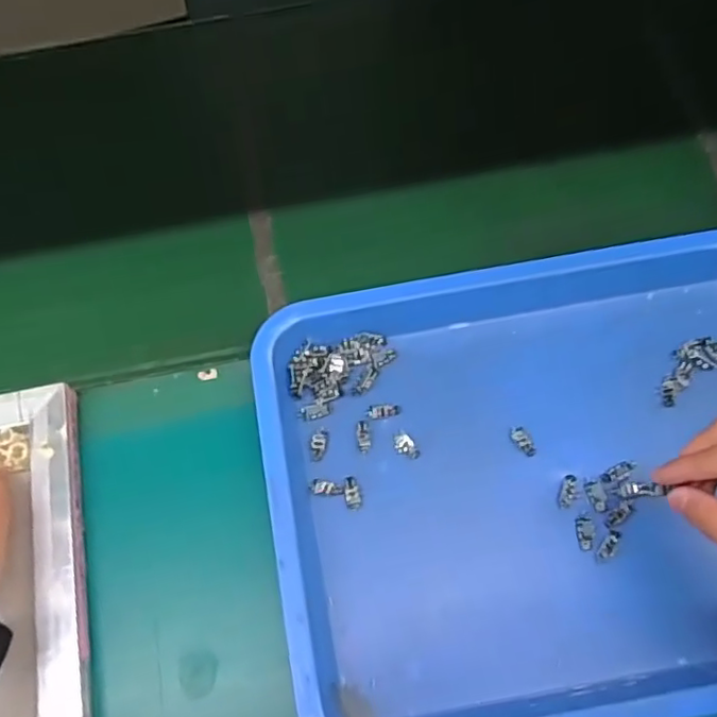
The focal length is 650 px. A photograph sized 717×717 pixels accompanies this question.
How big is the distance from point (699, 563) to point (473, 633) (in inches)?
6.57

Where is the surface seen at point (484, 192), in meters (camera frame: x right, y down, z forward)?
(0.145, -0.183, 0.775)

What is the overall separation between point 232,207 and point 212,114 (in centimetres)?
9.9

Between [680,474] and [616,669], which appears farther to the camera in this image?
[616,669]

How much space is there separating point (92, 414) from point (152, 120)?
380 mm

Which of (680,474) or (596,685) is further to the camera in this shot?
(596,685)

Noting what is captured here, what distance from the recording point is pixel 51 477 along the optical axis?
1.581ft

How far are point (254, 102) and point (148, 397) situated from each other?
16.08 inches

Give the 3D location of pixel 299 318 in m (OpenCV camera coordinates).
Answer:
(-0.047, -0.029, 0.527)

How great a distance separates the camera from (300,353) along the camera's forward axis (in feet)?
1.729

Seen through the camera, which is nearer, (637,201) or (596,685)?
(596,685)

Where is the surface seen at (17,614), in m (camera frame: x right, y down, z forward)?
(-0.249, 0.188, 0.453)

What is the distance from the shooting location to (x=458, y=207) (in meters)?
0.788

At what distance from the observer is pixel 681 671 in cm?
41.5

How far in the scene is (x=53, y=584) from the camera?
17.54 inches

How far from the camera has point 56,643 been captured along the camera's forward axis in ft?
1.405

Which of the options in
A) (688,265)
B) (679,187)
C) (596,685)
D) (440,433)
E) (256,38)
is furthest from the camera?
(256,38)

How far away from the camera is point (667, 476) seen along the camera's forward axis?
1.229 feet

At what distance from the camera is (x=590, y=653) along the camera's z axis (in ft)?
1.386

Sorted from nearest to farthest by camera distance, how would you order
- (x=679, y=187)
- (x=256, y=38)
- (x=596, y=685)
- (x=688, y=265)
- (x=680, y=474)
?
(x=680, y=474)
(x=596, y=685)
(x=688, y=265)
(x=679, y=187)
(x=256, y=38)

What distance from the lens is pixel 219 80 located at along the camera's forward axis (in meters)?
0.759

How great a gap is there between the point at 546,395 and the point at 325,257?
1.274ft

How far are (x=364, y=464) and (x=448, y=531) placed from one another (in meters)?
0.081
